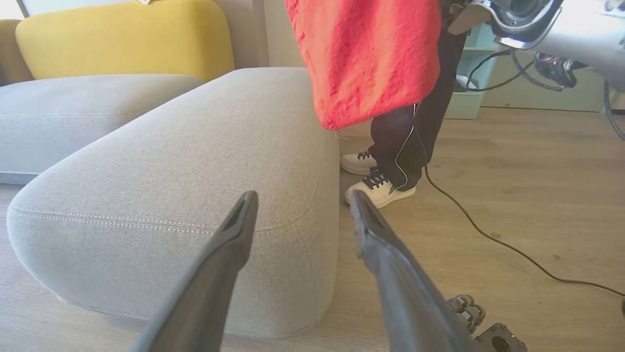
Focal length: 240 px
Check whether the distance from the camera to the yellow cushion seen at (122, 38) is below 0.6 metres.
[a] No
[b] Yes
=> [a]
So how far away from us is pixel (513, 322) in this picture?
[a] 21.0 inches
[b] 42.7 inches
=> [a]
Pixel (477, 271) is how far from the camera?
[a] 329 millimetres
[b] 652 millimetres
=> [b]
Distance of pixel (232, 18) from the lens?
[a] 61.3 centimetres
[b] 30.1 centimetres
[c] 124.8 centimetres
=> [c]
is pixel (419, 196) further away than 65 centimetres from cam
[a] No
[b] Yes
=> [b]
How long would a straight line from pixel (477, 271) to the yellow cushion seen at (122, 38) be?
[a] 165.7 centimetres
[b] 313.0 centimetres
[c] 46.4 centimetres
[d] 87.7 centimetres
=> [a]
